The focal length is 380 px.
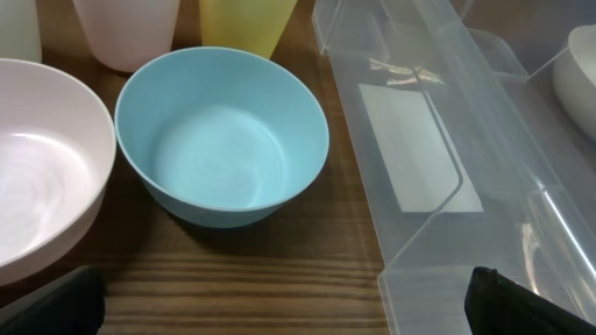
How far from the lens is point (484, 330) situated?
0.295 ft

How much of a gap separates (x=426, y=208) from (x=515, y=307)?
0.119m

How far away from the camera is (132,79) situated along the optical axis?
20.6cm

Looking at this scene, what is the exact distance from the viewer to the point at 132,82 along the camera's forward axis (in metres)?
0.206

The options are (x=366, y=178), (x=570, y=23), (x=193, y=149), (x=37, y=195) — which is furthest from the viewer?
(x=570, y=23)

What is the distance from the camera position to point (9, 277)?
0.549 ft

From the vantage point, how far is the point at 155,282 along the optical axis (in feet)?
0.646

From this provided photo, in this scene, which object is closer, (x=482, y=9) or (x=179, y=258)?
(x=179, y=258)

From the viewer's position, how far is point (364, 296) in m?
0.225

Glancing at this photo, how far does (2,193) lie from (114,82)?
0.104 m

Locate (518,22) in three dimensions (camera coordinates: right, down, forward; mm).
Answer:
(246, -162, 418)

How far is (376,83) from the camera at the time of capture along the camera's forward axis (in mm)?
243

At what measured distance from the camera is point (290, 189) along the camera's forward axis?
235mm

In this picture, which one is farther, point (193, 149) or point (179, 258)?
point (193, 149)

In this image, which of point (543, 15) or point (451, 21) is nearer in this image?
point (451, 21)

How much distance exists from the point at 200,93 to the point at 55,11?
0.147 m

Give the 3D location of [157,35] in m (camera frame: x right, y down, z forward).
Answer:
(-0.095, -0.090, 0.249)

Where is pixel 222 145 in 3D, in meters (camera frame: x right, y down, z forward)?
(-0.051, -0.015, 0.255)

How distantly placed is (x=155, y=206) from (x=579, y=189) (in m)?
0.347

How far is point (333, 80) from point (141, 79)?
0.167 meters

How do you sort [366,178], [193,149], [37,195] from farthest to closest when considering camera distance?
[366,178] → [193,149] → [37,195]

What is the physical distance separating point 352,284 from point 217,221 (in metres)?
0.089

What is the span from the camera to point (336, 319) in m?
0.213
